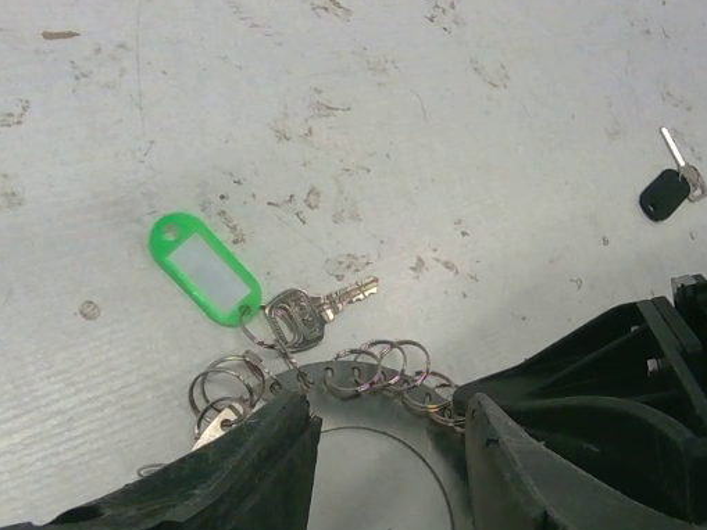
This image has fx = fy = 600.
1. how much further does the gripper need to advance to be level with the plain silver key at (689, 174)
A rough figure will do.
About 24 cm, forward only.
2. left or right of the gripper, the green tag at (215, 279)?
It's left for the green tag at (215, 279).
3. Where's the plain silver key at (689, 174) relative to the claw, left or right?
Right.
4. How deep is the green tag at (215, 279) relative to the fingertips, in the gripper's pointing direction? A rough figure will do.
Estimated 8 cm.
